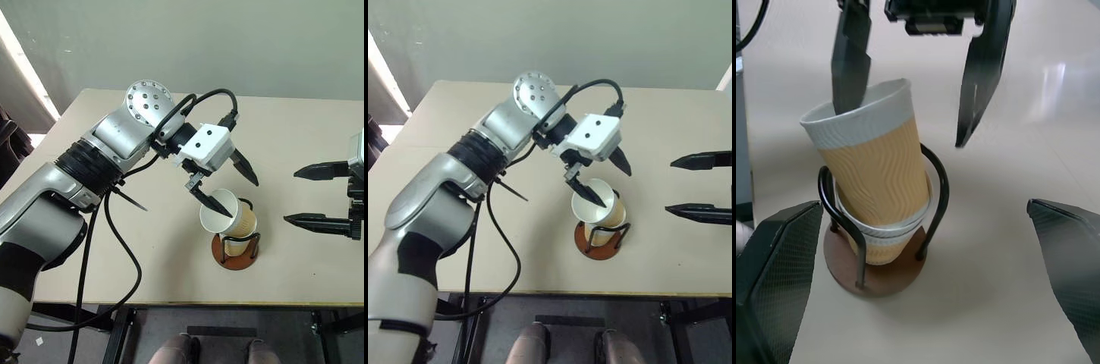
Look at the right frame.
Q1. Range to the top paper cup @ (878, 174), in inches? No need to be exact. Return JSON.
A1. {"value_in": 7}

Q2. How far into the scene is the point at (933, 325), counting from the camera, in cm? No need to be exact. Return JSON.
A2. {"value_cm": 26}

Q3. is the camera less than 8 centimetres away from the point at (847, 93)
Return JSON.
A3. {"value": false}

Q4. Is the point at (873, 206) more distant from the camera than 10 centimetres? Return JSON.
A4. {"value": true}

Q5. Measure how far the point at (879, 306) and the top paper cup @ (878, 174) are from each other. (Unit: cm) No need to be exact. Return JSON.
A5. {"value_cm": 14}

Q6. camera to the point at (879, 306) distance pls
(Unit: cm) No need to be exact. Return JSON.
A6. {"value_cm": 26}

